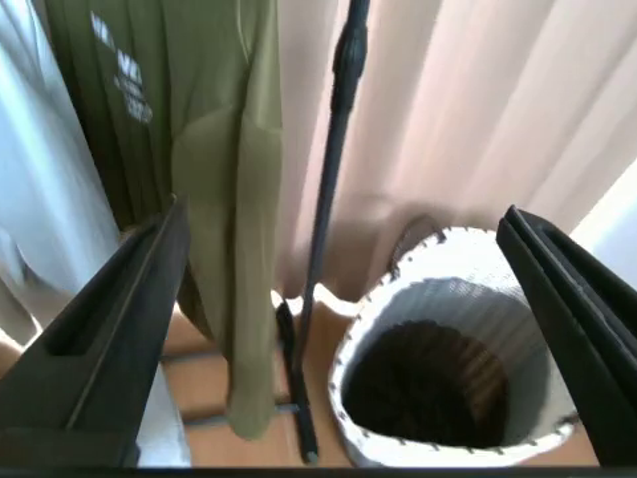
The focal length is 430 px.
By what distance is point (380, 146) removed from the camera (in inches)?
32.46

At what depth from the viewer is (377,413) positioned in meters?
1.016

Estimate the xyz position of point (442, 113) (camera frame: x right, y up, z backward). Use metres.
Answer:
(0.226, 0.227, -0.791)

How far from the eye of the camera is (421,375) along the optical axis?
1095 millimetres

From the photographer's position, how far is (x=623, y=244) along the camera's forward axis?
1092 mm

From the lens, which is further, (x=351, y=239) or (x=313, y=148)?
(x=351, y=239)

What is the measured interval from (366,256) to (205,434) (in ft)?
1.831

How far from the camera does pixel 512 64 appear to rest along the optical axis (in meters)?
0.740

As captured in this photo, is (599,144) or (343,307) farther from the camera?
(343,307)

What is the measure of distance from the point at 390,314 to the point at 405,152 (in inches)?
13.78

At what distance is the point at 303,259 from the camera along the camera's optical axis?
1071mm

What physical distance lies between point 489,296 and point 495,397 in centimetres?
24.9

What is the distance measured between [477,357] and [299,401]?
0.444m

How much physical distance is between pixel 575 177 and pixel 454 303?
0.427 metres

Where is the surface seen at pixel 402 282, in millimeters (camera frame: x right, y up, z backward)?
(158, -81, -812)

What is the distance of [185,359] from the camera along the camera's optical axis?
1063 mm

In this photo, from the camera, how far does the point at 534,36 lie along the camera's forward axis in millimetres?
704

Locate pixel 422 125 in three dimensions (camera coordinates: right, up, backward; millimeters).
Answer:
(193, 208, -803)

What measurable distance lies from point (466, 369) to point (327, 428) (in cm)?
37.3

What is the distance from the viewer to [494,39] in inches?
27.17

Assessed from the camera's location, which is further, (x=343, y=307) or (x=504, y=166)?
(x=343, y=307)
